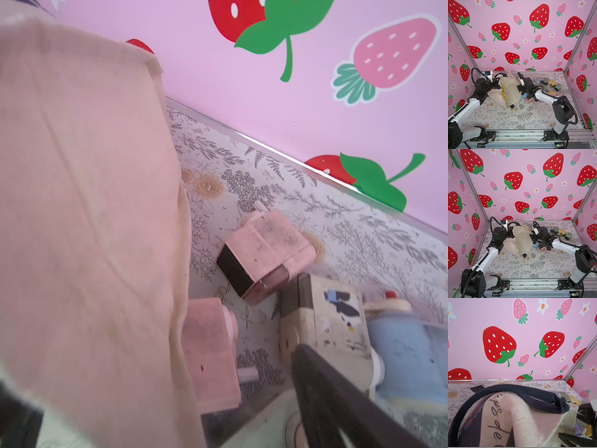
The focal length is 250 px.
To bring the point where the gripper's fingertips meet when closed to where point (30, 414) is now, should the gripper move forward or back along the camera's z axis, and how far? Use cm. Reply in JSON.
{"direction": "back", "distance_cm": 2.4}

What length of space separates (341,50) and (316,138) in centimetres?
11.3

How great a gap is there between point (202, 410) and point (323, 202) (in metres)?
0.30

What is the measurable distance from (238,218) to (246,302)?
10.9 centimetres

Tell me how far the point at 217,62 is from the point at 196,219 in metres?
0.26

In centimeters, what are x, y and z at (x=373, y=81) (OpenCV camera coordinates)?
(17.7, -16.4, 35.4)

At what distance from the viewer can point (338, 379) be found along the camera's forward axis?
0.09 m

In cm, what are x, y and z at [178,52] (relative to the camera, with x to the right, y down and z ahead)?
(-8.2, -28.5, 43.5)

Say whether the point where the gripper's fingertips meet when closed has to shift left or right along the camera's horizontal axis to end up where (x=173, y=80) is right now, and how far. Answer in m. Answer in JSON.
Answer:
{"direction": "left", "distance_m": 0.081}

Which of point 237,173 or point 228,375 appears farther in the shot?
point 237,173

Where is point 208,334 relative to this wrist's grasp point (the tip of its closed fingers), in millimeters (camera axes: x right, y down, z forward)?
(6, 35, 116)

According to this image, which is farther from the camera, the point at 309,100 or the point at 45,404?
the point at 309,100

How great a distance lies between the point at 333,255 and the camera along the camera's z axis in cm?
35.2

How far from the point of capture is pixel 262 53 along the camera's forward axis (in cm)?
38.3

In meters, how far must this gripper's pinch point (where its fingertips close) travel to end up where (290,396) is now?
0.13

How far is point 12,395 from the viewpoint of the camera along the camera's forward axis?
0.06m

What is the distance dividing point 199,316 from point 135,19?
49.6 cm

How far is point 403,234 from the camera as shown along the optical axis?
1.314 feet

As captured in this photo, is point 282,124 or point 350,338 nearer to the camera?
point 350,338

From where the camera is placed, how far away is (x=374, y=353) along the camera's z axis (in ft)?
0.84

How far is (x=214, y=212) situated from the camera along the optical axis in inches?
13.50

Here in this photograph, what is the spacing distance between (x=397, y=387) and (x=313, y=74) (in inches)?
13.50

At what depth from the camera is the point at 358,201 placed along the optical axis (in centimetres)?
41.6

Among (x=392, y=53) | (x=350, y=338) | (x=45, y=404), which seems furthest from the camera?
(x=392, y=53)

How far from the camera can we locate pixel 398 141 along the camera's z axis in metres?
0.39

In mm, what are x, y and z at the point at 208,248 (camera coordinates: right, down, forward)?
(-21, 28, 313)

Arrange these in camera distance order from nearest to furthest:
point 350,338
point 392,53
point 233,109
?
point 350,338 < point 392,53 < point 233,109
